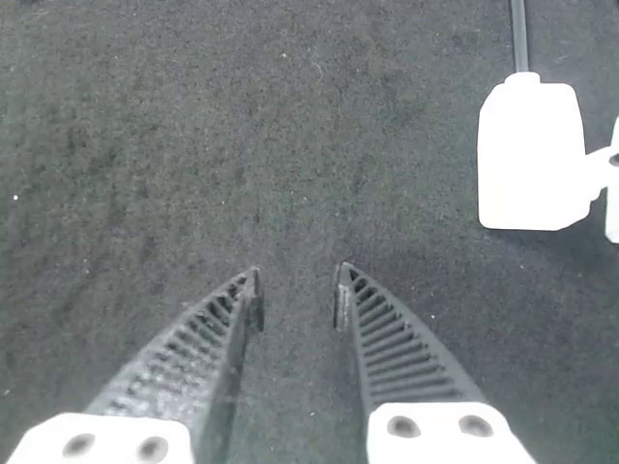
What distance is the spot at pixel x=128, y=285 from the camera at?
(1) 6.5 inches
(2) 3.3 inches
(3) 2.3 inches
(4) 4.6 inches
(1) 6.5 inches

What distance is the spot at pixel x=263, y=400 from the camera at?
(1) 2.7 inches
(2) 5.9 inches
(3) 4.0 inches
(2) 5.9 inches

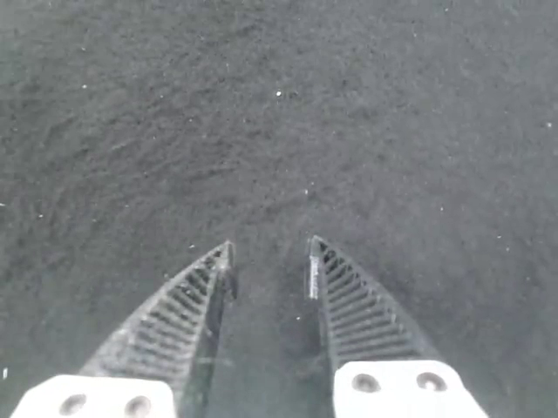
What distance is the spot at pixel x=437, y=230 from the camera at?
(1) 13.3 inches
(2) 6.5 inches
(2) 6.5 inches

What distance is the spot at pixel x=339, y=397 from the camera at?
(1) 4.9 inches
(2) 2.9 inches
(2) 2.9 inches

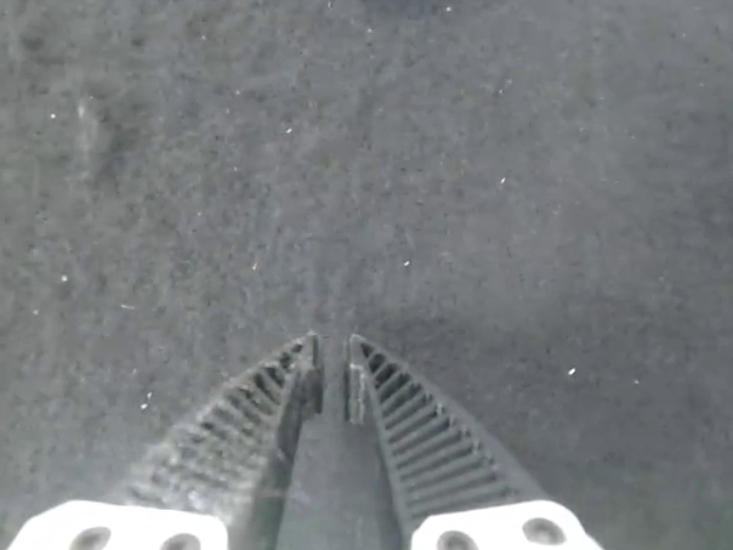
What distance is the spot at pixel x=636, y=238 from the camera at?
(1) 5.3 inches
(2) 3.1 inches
(1) 5.3 inches

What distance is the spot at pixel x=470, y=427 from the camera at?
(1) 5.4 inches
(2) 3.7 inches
(2) 3.7 inches

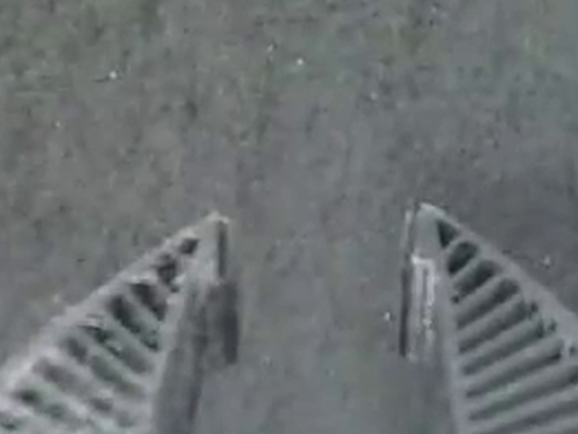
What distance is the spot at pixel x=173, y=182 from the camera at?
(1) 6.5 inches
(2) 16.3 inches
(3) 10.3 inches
(1) 6.5 inches

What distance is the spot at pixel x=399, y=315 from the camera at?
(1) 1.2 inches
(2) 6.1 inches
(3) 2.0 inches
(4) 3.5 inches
(2) 6.1 inches

